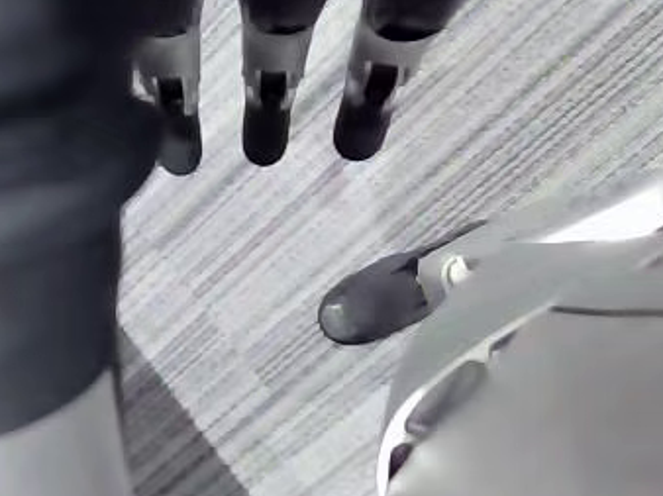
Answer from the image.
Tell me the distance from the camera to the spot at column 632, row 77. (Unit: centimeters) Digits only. 54.6
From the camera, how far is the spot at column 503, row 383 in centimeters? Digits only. 12.4
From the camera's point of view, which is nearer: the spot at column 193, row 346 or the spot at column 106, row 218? spot at column 106, row 218
